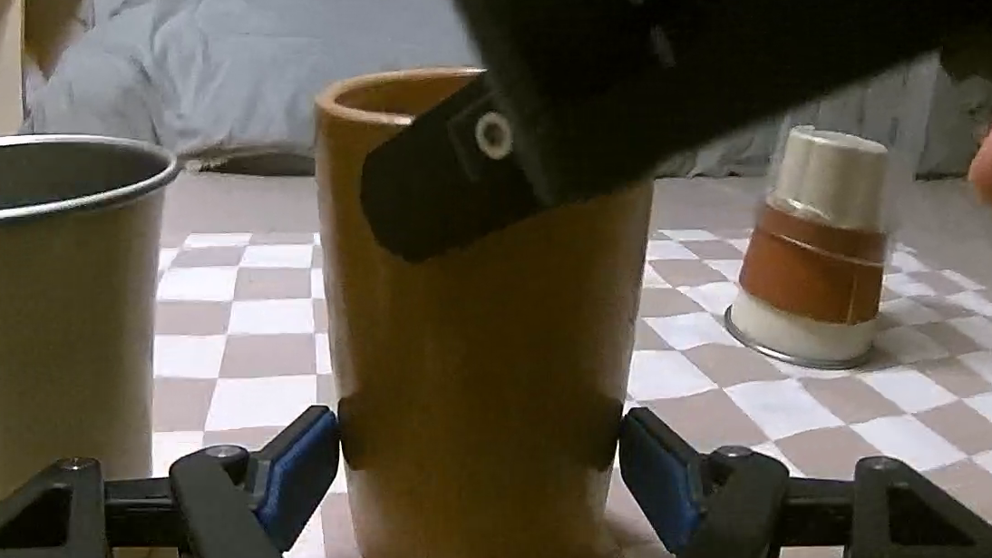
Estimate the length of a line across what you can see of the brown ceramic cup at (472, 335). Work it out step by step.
True size ≈ 6.1 cm
Edges: (330, 342), (635, 328)
Size in pixels = √((635 - 330)² + (342 - 328)²) = 305 px
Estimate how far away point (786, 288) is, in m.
0.30
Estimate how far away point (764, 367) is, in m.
0.29
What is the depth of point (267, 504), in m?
0.11
